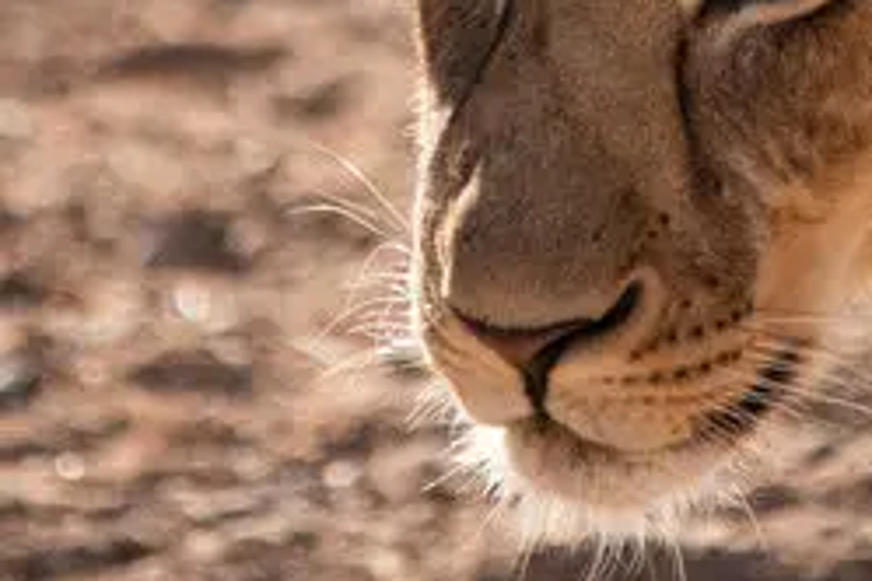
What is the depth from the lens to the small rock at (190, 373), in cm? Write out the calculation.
Edge pixels: (132, 367), (252, 371)
Real size parallel to the image plane ≈ 16.9 cm
Apparent size = √((252 − 132)² + (371 − 367)²) = 120 px
Focal length ≈ 8480 px
Depth = focal length × real size / apparent size = 8480 × 16.9 / 120 = 1194.3 cm
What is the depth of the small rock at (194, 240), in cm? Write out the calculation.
Edge pixels: (141, 248), (245, 255)
Real size parallel to the image plane ≈ 15.4 cm
Apparent size = √((245 − 141)² + (255 − 248)²) = 104 px
Depth = focal length × real size / apparent size = 8480 × 15.4 / 104 = 1255.7 cm
